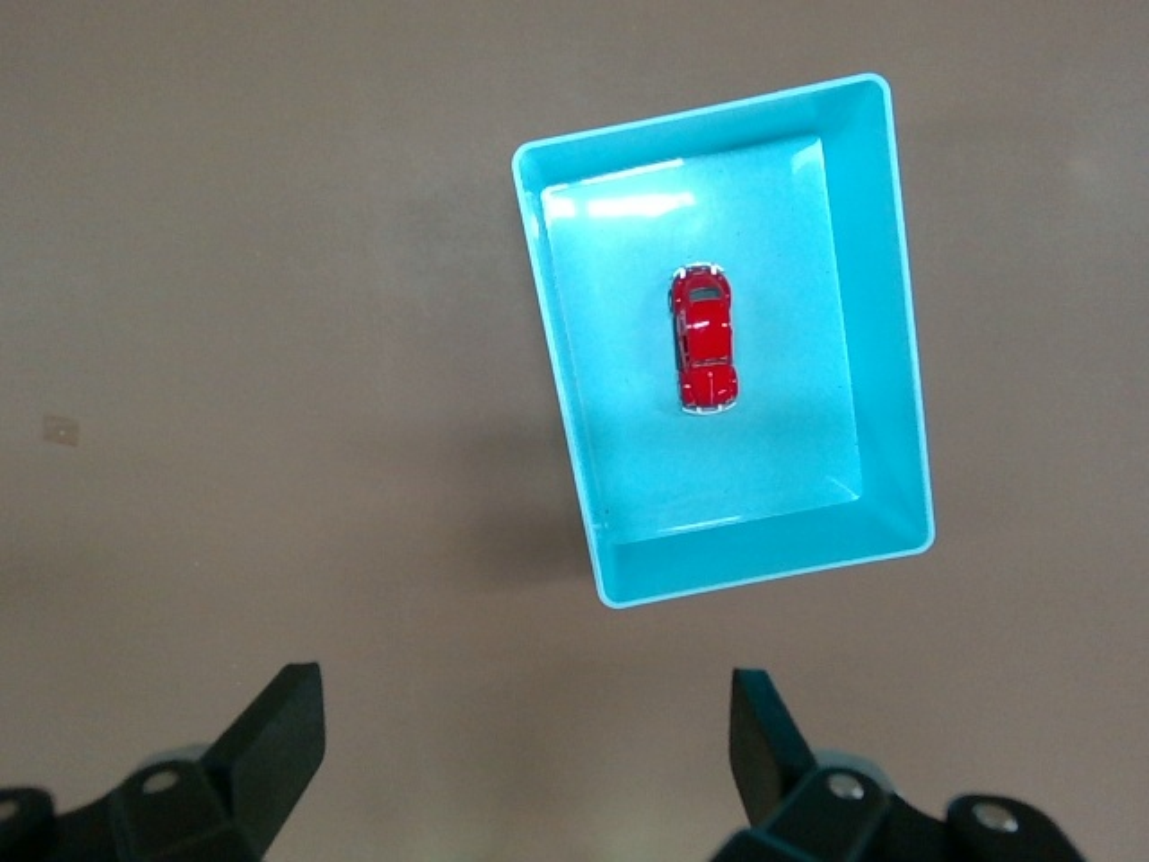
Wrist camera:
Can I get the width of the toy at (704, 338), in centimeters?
Probably around 4.3 centimeters.
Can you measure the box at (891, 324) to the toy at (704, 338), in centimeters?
They're about 12.9 centimeters apart.
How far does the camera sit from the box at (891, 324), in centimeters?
Estimated at 47.5 centimeters.
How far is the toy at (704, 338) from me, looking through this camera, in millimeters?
I'd say 519 millimeters.
